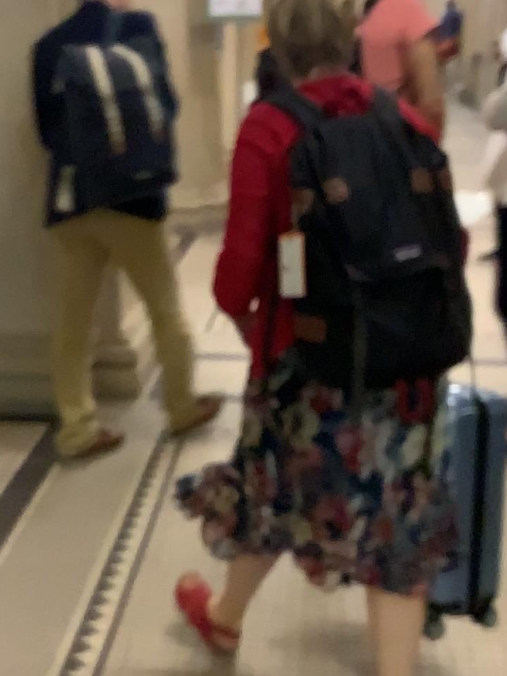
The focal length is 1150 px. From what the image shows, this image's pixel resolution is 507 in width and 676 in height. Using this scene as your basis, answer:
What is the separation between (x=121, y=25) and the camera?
365cm

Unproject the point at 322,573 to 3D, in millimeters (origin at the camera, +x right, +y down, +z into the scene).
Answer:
(139, 468, 2275)

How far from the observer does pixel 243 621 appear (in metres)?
2.85

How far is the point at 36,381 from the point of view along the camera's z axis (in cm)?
443

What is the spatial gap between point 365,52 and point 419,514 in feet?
5.60

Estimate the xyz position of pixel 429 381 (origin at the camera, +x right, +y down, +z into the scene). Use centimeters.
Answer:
(31, 8, 207)

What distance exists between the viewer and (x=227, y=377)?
4494 millimetres

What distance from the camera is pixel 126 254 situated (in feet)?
12.6

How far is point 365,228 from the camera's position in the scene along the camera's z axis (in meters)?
2.03

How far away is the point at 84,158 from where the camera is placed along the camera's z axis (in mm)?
3647

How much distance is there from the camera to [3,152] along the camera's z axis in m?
4.34

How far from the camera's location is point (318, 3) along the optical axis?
7.10ft

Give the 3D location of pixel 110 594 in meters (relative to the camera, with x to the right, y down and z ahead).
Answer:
(-0.38, 0.69, 3.04)
